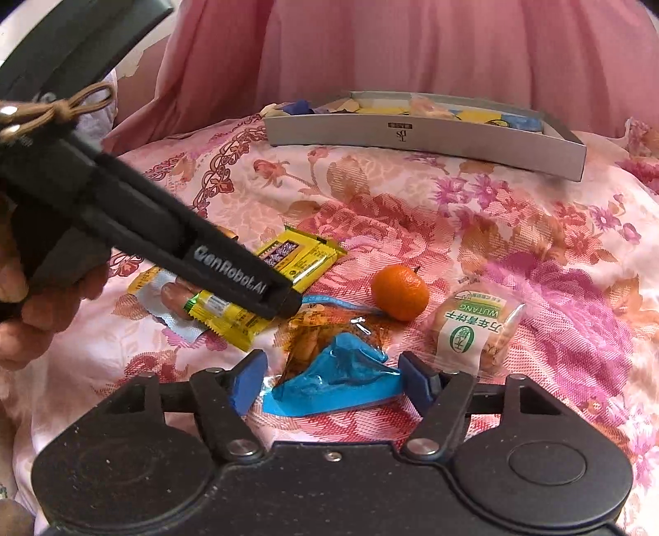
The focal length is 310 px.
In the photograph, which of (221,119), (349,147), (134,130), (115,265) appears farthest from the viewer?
(221,119)

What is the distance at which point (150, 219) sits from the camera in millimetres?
69

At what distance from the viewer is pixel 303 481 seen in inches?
1.89

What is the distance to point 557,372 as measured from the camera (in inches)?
5.46

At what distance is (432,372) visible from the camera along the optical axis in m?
0.10

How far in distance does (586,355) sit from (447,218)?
152mm

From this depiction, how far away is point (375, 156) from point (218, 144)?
21.6 cm

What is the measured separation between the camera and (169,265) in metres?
0.08

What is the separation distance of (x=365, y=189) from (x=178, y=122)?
562 mm

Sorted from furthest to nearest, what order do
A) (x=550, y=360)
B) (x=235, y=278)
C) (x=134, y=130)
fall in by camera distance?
1. (x=134, y=130)
2. (x=550, y=360)
3. (x=235, y=278)

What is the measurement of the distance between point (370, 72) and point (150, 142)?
523 mm

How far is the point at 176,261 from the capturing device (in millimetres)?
80

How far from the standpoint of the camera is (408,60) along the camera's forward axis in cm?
51.0

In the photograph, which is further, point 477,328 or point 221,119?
point 221,119

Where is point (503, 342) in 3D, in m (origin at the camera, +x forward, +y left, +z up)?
(0.137, -0.086, -0.030)

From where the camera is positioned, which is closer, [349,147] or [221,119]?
[349,147]

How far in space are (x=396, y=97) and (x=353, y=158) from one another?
0.29m

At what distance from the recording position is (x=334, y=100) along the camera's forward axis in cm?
46.0

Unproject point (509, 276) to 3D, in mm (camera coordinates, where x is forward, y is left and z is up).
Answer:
(204, -132, 5)

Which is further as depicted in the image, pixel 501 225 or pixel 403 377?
pixel 501 225

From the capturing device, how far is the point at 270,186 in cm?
29.8

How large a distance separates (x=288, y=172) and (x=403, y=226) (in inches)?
5.09

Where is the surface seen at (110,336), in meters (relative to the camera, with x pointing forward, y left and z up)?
(0.163, 0.149, -0.036)
